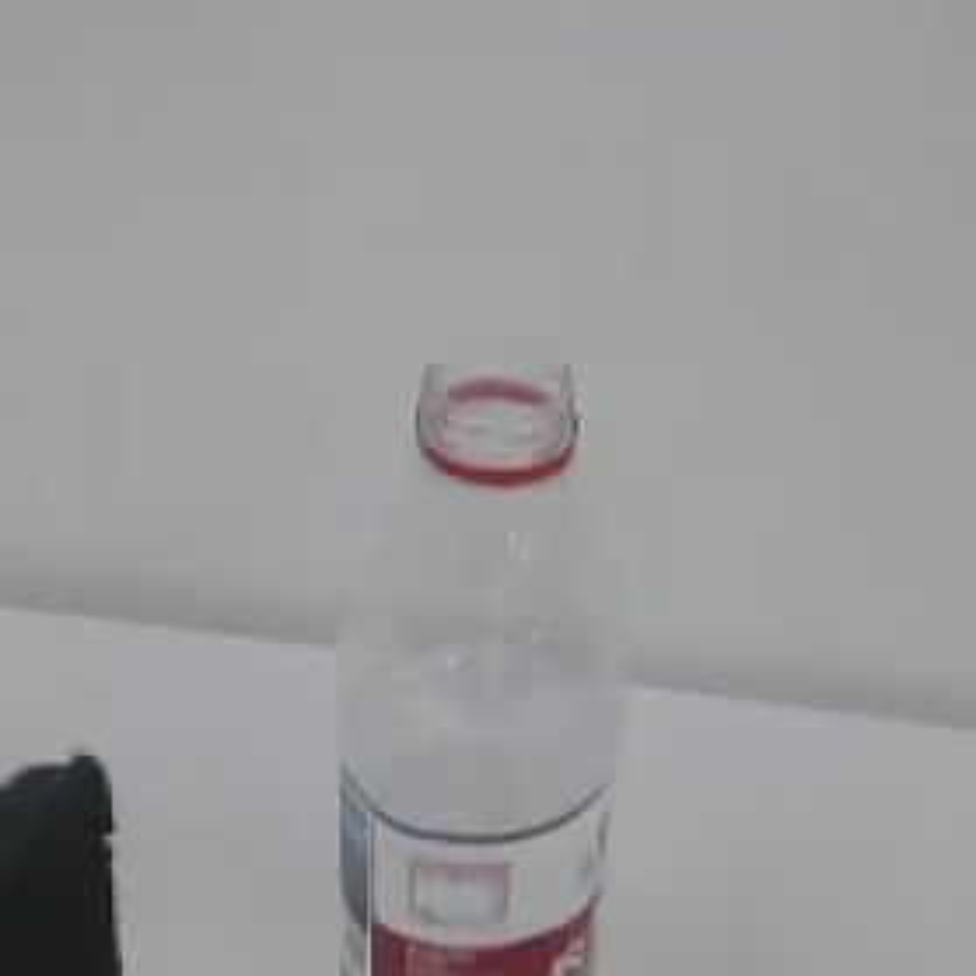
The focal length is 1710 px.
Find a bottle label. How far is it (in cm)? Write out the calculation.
Position in the image: (470, 925)
Edges: (349, 924), (593, 940)
Span in the image = √((593 − 349)² + (940 − 924)²) = 245 px
Actual span ≈ 5.7 cm
Distance from the camera = focal length × actual span ÷ span in the image = 1710 × 5.7 ÷ 245 = 39.8 cm
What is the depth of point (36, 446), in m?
0.56
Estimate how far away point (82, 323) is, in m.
0.53
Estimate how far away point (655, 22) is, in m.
0.45
